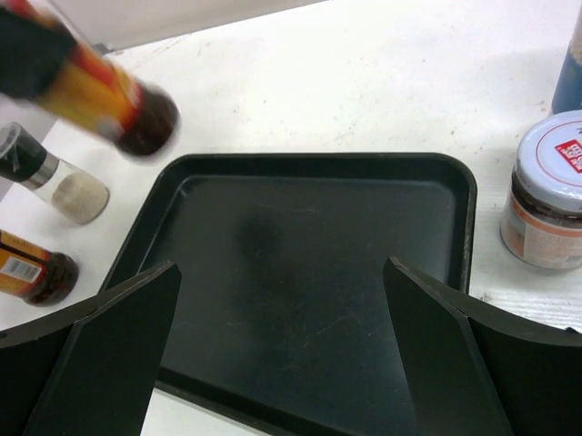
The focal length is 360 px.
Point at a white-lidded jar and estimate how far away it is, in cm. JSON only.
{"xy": [542, 213], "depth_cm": 19.9}
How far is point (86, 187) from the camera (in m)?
0.455
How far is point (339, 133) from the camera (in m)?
0.385
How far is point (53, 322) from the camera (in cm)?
8.4
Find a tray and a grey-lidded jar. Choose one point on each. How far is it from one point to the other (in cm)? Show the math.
Tray: pixel (279, 241), depth ≈ 34.5 cm
Grey-lidded jar: pixel (55, 181), depth ≈ 42.3 cm
Difference across the image ≈ 27.9 cm
Depth difference = 42.3 − 34.5 = 7.8 cm
Straight-line distance = √(difference across the image² + depth difference²) = √(27.9² + 7.8²) = 29.0 cm
